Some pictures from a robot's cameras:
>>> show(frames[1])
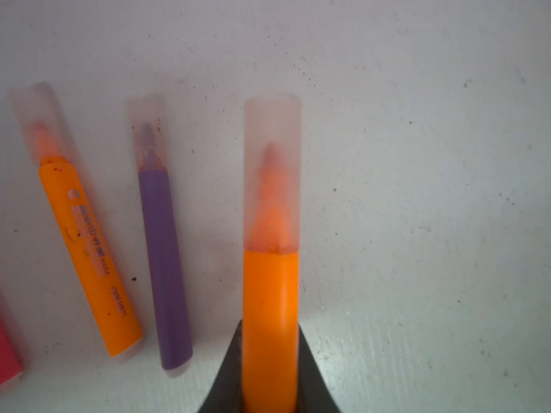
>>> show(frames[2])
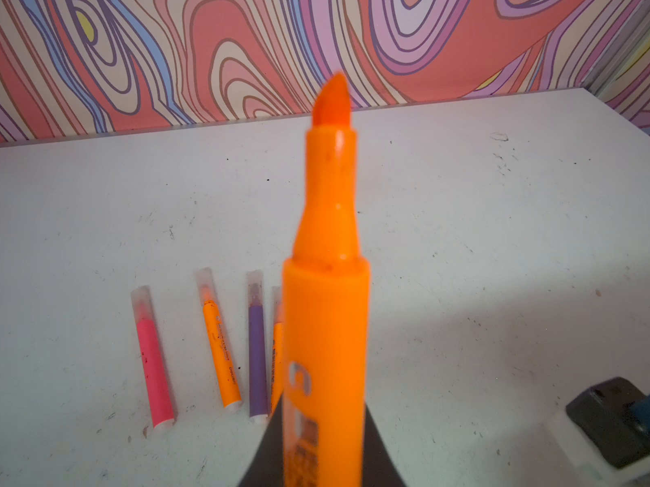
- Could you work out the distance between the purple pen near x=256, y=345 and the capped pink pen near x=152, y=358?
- around 9.6 cm
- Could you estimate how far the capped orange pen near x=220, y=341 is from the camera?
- around 26.1 cm
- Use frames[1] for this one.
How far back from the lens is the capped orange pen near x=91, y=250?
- around 11.1 cm
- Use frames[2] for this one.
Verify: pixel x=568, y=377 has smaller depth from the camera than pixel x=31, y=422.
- nope
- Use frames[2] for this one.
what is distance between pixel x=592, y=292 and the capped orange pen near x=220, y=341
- around 41.4 cm
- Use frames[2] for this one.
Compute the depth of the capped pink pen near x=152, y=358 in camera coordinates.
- around 25.2 cm
